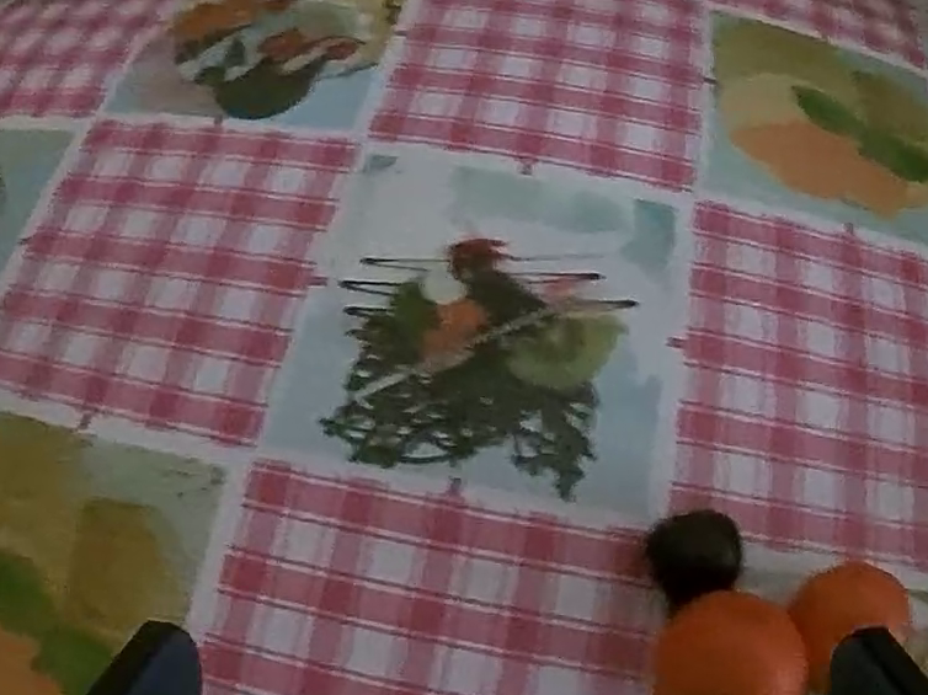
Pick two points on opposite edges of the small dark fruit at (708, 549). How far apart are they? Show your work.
Real span ≈ 2.7 cm
Edges: (649, 574), (741, 536)
Apparent span = √((741 − 649)² + (574 − 536)²) = 100 px
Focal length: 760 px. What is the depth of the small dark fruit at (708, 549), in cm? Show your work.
Distance from the camera = focal length × real span ÷ apparent span = 760 × 2.7 ÷ 100 = 20.5 cm
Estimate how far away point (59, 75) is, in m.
0.279
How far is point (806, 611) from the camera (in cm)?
18.3
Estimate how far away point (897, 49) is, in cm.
30.8
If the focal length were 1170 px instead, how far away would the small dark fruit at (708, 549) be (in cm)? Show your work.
Distance from the camera = focal length × real span ÷ apparent span = 1170 × 2.7 ÷ 100 = 31.6 cm
